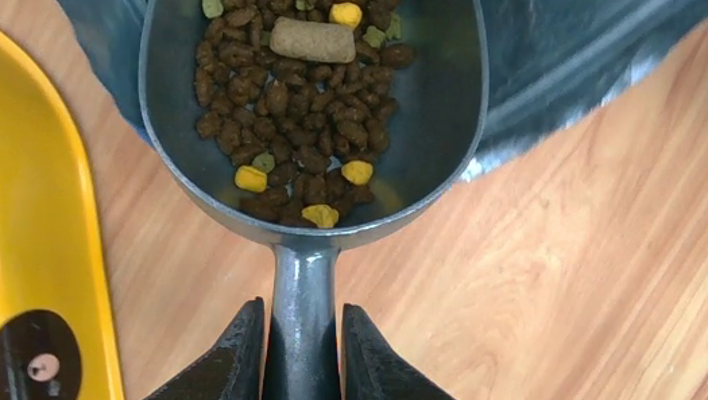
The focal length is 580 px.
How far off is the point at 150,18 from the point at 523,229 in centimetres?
21.1

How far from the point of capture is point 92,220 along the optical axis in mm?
270

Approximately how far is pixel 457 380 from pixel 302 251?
7.40 inches

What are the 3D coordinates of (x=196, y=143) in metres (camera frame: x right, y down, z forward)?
(-0.041, -0.014, 0.149)

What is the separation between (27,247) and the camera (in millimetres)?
242

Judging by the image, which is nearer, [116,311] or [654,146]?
[116,311]

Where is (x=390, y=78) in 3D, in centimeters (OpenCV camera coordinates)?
(1.0, -3.4, 16.7)

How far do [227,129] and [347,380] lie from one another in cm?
7.6

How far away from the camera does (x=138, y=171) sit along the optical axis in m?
0.28

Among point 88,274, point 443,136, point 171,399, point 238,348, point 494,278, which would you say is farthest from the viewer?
point 494,278

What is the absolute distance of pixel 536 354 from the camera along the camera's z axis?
0.29m

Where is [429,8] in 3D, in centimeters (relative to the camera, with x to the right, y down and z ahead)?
(2.0, -5.2, 16.5)

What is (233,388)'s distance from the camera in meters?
0.09

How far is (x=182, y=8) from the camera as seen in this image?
0.15 meters

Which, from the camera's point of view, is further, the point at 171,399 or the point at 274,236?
the point at 274,236

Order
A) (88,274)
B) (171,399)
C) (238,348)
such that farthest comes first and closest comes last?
1. (88,274)
2. (238,348)
3. (171,399)

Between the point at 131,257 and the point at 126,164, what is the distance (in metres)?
0.04

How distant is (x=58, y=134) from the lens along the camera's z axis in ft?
0.87

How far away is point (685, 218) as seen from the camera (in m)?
0.30

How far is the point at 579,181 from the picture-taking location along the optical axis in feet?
0.97

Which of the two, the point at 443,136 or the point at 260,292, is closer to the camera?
the point at 443,136

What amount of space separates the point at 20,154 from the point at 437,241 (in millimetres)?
196

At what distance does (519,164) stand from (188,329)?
7.13 inches
